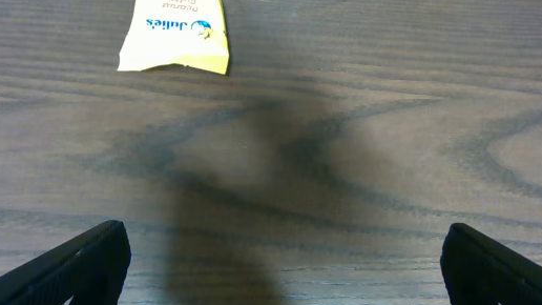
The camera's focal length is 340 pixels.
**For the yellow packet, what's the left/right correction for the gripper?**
left 64 mm

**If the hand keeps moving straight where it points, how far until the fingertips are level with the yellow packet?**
137 mm

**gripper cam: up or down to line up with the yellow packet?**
up

